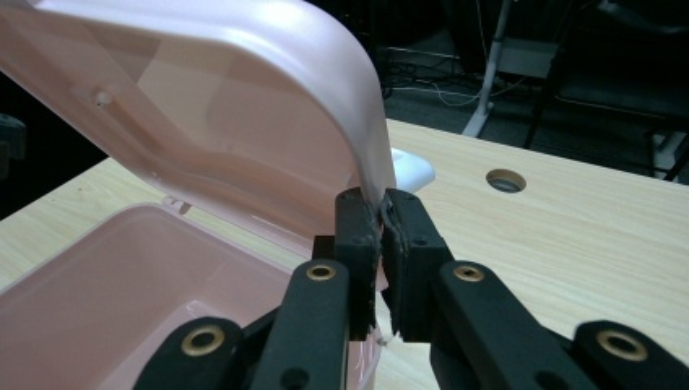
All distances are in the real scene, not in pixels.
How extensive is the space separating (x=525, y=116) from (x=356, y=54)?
1952 millimetres

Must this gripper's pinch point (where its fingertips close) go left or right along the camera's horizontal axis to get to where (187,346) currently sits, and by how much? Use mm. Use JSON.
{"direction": "left", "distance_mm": 32}

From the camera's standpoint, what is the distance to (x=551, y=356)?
0.049m

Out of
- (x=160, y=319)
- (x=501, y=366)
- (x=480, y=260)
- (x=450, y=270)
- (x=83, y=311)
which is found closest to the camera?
(x=501, y=366)

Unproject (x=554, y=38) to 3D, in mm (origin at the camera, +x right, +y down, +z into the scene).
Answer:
(924, -684, 1534)

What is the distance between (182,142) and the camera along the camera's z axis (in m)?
0.215

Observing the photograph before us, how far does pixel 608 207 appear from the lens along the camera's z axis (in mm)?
415

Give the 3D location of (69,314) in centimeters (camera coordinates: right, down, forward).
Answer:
(-19.2, 8.4, 24.5)

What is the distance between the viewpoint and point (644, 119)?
101.2 centimetres

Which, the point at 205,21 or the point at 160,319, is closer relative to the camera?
the point at 205,21

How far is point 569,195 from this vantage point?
1.419 ft

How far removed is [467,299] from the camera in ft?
0.203

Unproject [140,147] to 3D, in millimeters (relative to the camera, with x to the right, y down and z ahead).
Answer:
(-133, -31, 230)

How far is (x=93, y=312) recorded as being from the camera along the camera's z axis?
260 mm

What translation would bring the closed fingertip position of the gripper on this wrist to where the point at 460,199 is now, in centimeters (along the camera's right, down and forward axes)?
(13.6, -0.1, 32.5)

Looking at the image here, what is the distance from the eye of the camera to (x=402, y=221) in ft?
0.287

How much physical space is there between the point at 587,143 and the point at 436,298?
1878 millimetres

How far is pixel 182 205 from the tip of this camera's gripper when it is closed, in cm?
19.0

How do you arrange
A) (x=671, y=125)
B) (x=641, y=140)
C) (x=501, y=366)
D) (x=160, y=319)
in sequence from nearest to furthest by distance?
(x=501, y=366) < (x=160, y=319) < (x=671, y=125) < (x=641, y=140)

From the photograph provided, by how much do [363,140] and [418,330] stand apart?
47 mm

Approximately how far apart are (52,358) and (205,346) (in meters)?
0.279

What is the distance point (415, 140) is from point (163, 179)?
1.252ft

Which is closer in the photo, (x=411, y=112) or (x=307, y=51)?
(x=307, y=51)

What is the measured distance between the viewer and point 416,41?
221.2 cm

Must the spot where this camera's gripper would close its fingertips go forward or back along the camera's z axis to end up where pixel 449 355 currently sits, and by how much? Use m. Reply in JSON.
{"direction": "back", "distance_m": 0.043}

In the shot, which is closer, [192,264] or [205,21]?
[205,21]

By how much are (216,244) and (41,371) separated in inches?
5.75
